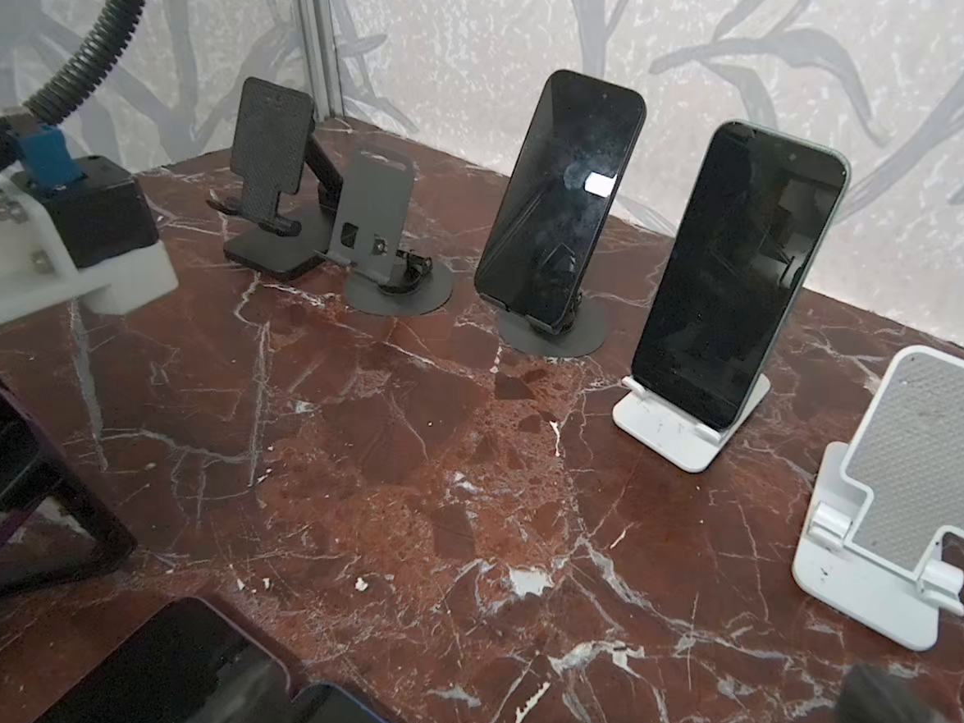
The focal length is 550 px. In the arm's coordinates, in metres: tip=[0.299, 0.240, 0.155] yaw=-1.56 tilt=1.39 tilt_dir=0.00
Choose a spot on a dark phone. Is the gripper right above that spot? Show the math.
Dark phone: pixel (771, 185)
Going straight down, the gripper lands: below the picture
Offset right in the picture ≈ 0.100 m
Offset up in the picture ≈ 0.228 m
Picture right, in the arm's axes = (cos(yaw), sin(yaw)) = (cos(-1.56), sin(-1.56)) = (0.011, -1.000)
Picture up, in the arm's axes = (-sin(yaw), cos(yaw)) = (1.000, 0.011)
Move = offset right × picture right + offset up × picture up = 0.100 × (0.011, -1.000) + 0.228 × (1.000, 0.011) = (0.229, -0.097) m
Goal = tip + move = (0.299, 0.240) + (0.229, -0.097) = (0.528, 0.143) m
Distance to move = √(0.229² + (-0.097)²) = 0.249 m
Lined up (within 0.02 m)? 0.249 ≥ 0.02, so no
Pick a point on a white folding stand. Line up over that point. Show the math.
White folding stand: pixel (957, 431)
Going straight down, the gripper lands: below the picture
Offset right in the picture ≈ 0.178 m
Offset up in the picture ≈ 0.138 m
Picture right, in the arm's axes = (cos(yaw), sin(yaw)) = (cos(-1.56), sin(-1.56)) = (0.011, -1.000)
Picture up, in the arm's axes = (-sin(yaw), cos(yaw)) = (1.000, 0.011)
Move = offset right × picture right + offset up × picture up = 0.178 × (0.011, -1.000) + 0.138 × (1.000, 0.011) = (0.140, -0.176) m
Goal = tip + move = (0.299, 0.240) + (0.140, -0.176) = (0.439, 0.064) m
Distance to move = √(0.140² + (-0.176)²) = 0.225 m
Lined up already (within 0.02 m)? 0.225 ≥ 0.02, so no
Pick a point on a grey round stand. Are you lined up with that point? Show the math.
Grey round stand: pixel (580, 341)
Going straight down, the gripper lands: below the picture
Offset right in the picture ≈ 0.020 m
Offset up in the picture ≈ 0.295 m
Picture right, in the arm's axes = (cos(yaw), sin(yaw)) = (cos(-1.56), sin(-1.56)) = (0.011, -1.000)
Picture up, in the arm's axes = (-sin(yaw), cos(yaw)) = (1.000, 0.011)
Move = offset right × picture right + offset up × picture up = 0.020 × (0.011, -1.000) + 0.295 × (1.000, 0.011) = (0.295, -0.017) m
Goal = tip + move = (0.299, 0.240) + (0.295, -0.017) = (0.594, 0.223) m
Distance to move = √(0.295² + (-0.017)²) = 0.295 m
Lined up (within 0.02 m)? 0.295 ≥ 0.02, so no
